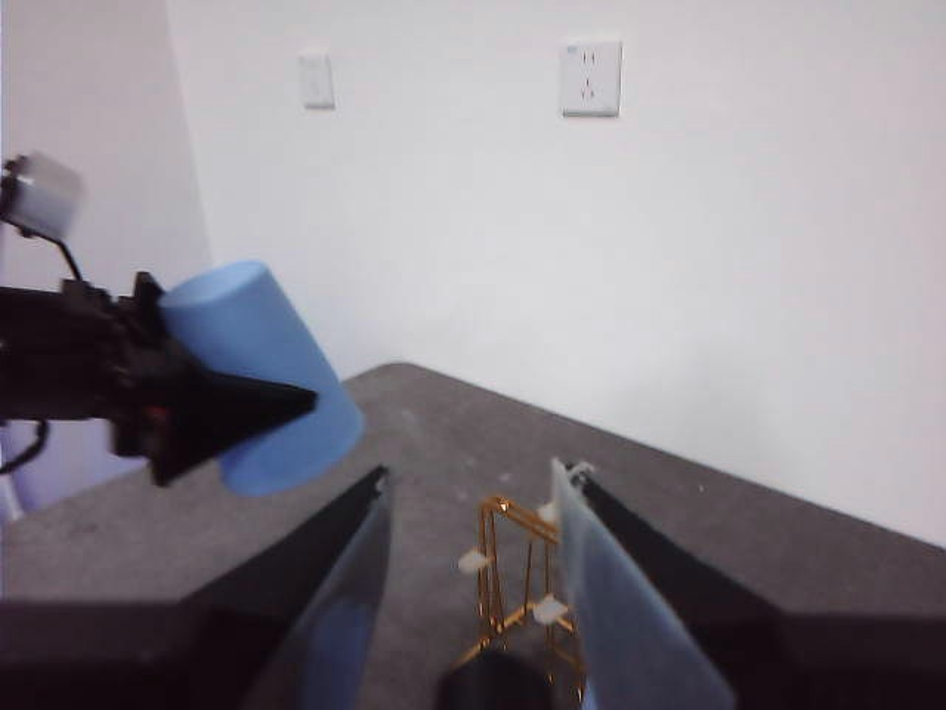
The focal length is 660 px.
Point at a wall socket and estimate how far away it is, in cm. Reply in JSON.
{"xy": [589, 80], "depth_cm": 82.7}
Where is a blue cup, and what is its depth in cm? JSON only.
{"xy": [231, 314], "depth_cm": 35.5}
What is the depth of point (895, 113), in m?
0.647
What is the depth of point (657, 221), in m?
0.840
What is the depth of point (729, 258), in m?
0.800
